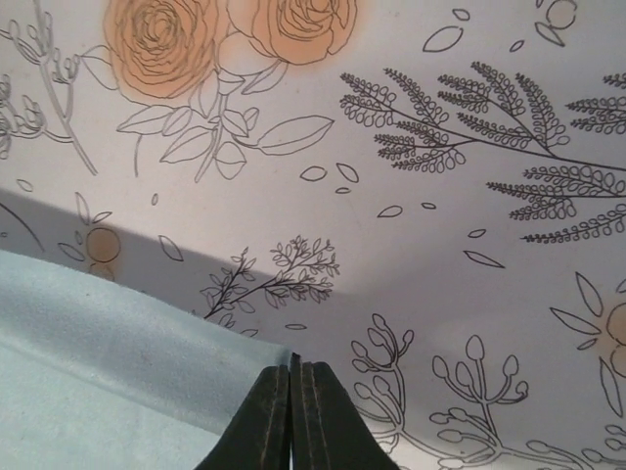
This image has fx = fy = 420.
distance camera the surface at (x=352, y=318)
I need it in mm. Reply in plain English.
I'd say 108 mm.

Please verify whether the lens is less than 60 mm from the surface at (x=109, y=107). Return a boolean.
False

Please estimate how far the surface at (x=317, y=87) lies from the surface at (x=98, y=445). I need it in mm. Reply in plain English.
I'd say 129 mm.

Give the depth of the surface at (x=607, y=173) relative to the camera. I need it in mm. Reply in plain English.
About 91 mm from the camera.

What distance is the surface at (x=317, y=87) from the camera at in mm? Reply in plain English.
Maybe 105 mm.

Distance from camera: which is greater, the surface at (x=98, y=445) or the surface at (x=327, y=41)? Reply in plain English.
The surface at (x=98, y=445) lies farther out.

